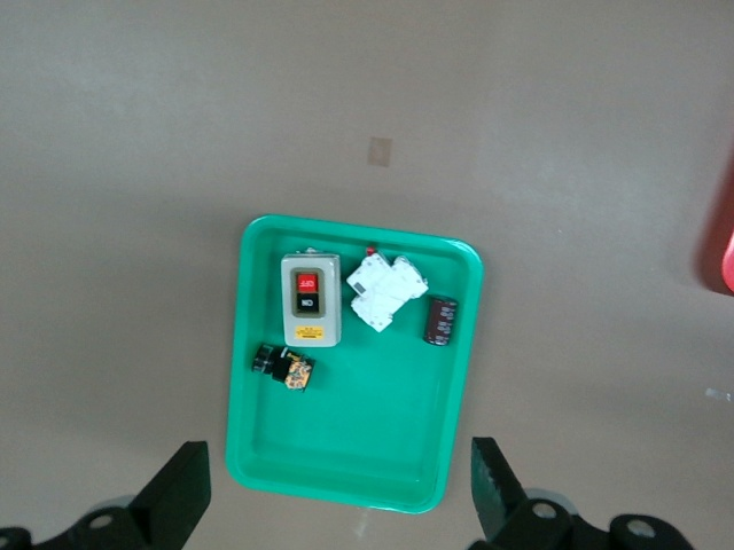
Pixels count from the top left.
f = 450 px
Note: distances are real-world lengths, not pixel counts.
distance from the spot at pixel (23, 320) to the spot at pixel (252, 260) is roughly 0.32 meters
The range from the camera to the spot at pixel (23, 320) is 0.55 meters.
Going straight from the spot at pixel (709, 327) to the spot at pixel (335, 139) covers 0.46 meters.
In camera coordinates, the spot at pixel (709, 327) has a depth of 0.49 meters.
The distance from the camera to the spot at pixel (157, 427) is 0.56 meters.
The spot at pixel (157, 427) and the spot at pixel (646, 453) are 0.60 meters apart.
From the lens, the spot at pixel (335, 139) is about 0.48 meters away.
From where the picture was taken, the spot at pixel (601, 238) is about 0.48 meters away.
